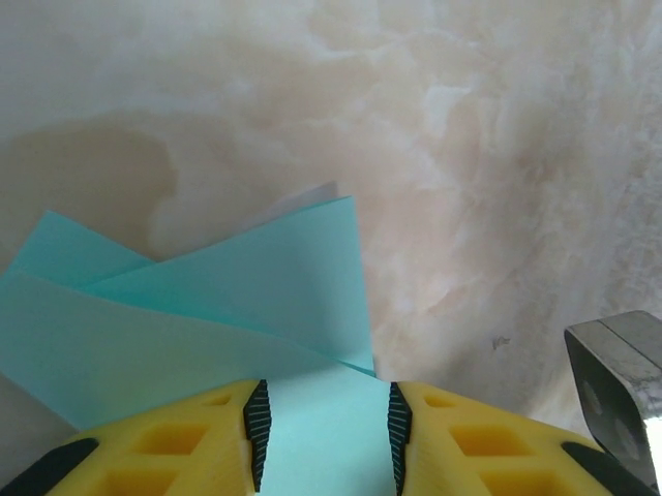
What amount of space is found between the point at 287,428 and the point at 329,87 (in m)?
0.082

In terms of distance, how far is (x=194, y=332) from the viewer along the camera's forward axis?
81 mm

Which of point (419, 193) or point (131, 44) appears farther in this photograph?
point (419, 193)

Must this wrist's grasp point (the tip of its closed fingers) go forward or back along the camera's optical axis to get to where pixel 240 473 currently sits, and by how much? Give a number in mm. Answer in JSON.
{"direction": "back", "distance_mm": 18}

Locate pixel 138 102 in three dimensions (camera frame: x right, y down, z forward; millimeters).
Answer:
(-30, -24, 66)

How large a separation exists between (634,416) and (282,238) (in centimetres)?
10.0

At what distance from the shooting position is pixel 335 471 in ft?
0.385

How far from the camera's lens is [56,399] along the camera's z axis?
0.222 feet

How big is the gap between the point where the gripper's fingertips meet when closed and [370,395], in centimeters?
3.0

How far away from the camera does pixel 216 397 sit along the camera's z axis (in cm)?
8.0

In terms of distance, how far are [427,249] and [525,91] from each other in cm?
7.0

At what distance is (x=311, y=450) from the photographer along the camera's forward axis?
4.28 inches

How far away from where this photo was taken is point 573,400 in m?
0.253

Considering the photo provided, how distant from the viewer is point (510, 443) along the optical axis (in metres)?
0.068

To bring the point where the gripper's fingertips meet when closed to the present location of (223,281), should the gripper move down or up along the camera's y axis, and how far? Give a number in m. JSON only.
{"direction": "up", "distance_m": 0.028}

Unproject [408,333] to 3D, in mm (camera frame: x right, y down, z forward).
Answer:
(26, 25, 127)

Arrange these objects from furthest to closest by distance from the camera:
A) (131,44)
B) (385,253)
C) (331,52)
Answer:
(385,253) → (331,52) → (131,44)

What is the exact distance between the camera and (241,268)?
0.278 ft

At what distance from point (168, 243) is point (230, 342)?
1.02 inches

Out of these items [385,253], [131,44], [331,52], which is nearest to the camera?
[131,44]

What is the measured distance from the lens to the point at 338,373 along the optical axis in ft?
0.357

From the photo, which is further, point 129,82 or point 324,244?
point 324,244

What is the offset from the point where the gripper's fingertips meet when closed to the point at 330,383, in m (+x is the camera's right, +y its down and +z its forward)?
(0.001, 0.001, 0.014)

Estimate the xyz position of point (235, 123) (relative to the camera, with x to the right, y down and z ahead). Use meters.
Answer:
(-0.017, -0.024, 0.077)

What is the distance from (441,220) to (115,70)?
0.094 m

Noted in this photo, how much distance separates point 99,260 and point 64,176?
14 millimetres

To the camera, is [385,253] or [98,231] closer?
[98,231]
